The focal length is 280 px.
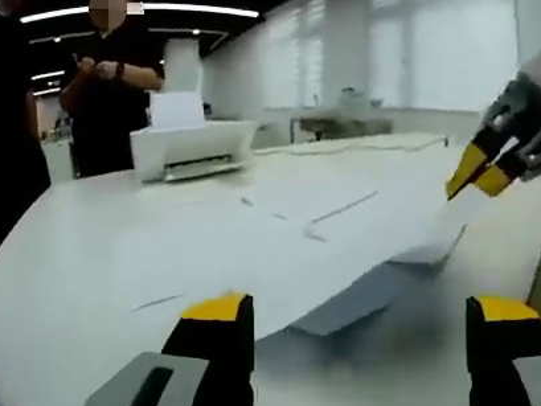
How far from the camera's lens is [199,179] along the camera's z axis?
2.620 feet

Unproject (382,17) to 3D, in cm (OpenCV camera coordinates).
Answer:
(107.6, -196.5, 230.3)

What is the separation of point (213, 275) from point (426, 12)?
9.367 feet

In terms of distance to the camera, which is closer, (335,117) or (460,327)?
(460,327)

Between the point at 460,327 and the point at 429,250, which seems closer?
the point at 460,327

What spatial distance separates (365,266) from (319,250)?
71mm

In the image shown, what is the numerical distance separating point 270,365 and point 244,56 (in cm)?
534.0

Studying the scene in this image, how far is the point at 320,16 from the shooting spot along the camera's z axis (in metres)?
3.03

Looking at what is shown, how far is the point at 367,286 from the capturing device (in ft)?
0.92

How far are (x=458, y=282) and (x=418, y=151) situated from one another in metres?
0.94

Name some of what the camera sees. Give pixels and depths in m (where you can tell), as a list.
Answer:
- white table (80,275)
- white printer (192,146): 0.854 m

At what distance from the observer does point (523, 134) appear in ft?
0.53

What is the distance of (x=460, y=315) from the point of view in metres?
0.20

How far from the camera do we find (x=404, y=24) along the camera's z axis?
2127 millimetres

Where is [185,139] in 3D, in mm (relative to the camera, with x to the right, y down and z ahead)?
(-270, -183, 824)

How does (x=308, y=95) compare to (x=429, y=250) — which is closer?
(x=429, y=250)

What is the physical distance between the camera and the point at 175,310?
10.61 inches

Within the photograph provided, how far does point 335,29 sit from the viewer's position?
2873 millimetres
